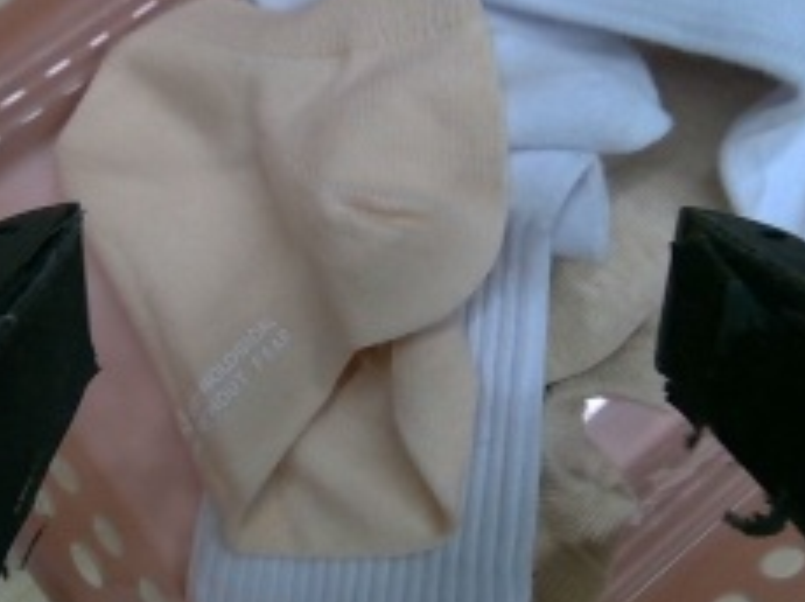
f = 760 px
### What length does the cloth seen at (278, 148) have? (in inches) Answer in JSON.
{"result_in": 4.5}

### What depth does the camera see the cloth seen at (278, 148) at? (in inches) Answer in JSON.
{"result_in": 5.8}

